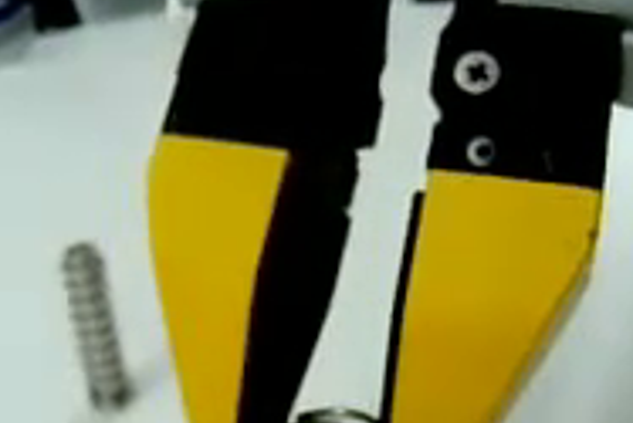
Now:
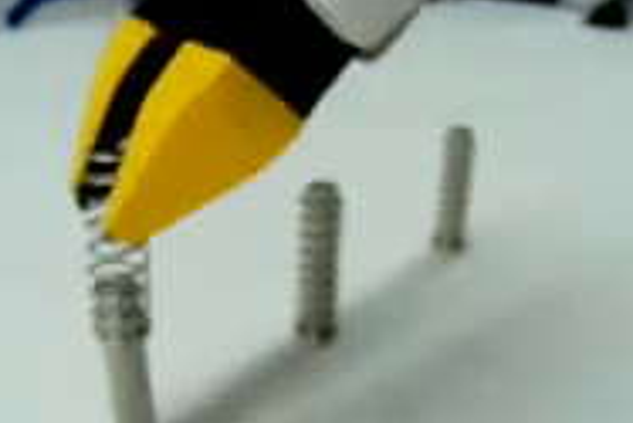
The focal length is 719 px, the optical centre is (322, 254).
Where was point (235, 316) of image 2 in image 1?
[33, 390]
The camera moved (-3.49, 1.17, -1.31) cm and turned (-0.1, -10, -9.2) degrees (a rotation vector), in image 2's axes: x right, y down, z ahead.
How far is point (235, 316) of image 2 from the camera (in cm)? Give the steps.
Match in image 1: (33, 390)
Lens distortion: too large to triangulate
Estimated depth ≈ 27.6 cm
